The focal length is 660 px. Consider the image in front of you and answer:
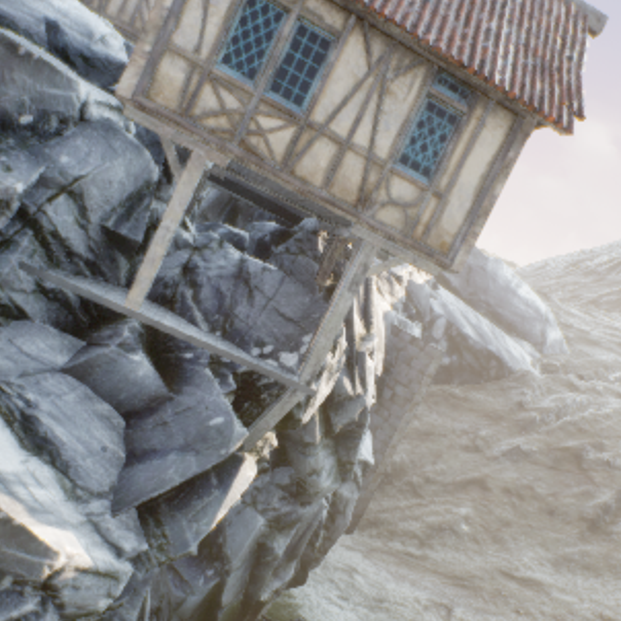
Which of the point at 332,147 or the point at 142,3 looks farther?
the point at 142,3

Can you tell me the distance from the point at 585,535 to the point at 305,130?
72.4ft

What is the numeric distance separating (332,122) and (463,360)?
28.0m

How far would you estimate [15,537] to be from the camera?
873cm

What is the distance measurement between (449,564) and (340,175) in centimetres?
1686

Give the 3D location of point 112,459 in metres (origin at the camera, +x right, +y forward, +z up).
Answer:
(-3.25, 10.92, -2.49)

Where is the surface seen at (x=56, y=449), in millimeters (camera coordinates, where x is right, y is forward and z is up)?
(-3922, 10357, -2186)

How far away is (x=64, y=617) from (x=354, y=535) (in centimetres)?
1609

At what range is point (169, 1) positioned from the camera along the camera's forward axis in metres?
10.7

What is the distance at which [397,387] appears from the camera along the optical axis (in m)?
24.7

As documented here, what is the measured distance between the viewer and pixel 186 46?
1076 centimetres

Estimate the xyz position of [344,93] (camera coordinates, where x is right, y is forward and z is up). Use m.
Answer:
(0.60, 11.17, 3.57)

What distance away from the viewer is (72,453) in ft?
34.5

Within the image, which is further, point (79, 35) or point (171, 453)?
point (79, 35)

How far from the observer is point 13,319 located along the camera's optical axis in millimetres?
11233

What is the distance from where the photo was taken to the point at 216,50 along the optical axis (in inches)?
425

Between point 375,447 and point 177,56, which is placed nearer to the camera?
point 177,56

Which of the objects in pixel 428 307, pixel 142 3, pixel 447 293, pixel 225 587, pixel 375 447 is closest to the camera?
pixel 225 587

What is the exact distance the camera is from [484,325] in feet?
133

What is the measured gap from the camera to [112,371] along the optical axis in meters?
11.3

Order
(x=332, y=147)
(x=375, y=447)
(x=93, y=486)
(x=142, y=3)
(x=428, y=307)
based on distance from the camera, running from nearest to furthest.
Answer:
(x=93, y=486)
(x=332, y=147)
(x=142, y=3)
(x=375, y=447)
(x=428, y=307)

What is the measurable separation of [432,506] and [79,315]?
18.7 m

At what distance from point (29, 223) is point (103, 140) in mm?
2016
